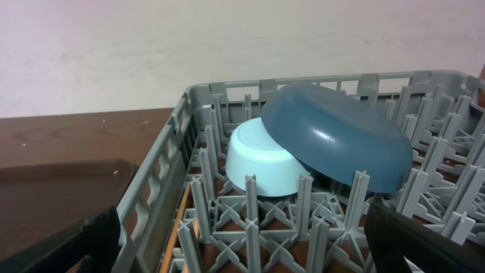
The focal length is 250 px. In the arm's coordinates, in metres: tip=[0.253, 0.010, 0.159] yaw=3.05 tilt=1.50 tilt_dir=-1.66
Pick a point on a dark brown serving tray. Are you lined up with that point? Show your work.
Dark brown serving tray: at (53, 193)
Where the gripper would land, going straight down: below the picture
Gap right in the picture ≈ -0.297 m
Gap up in the picture ≈ 0.210 m
Picture right, in the arm's axes = (cos(yaw), sin(yaw)) = (cos(3.05), sin(3.05)) = (-0.996, 0.091)
Picture up, in the arm's axes = (-sin(yaw), cos(yaw)) = (-0.091, -0.996)
Move = gap right × picture right + gap up × picture up = -0.297 × (-0.996, 0.091) + 0.210 × (-0.091, -0.996) = (0.277, -0.236) m
Goal = tip + move = (0.253, 0.010) + (0.277, -0.236) = (0.530, -0.226) m
Length of the move = √(0.277² + (-0.236)²) = 0.364 m
Lined up (within 0.02 m)? 0.364 ≥ 0.02, so no
